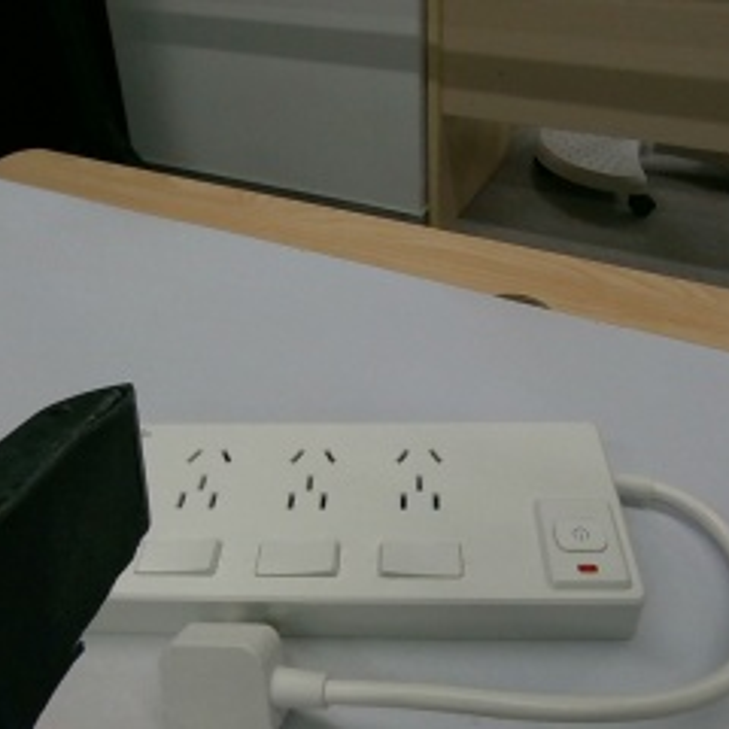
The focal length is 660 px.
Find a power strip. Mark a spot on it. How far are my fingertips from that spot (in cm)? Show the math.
Where the fingertips would meet: at (439, 402), depth ≈ 11.2 cm
Power strip: at (341, 530), depth ≈ 24.7 cm
Forward = object depth - fingertip depth = 24.7 - 11.2 = 13.5 cm
Right of the fingertips ≈ -2.6 cm
Down from the fingertips ≈ 5.6 cm
Distance = sqrt(forward^2 + right^2 + down^2) = sqrt(13.5^2 + (-2.6)^2 + 5.6^2) = 14.8 cm
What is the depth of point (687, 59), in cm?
121.6
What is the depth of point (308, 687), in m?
0.197
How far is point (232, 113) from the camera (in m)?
1.667
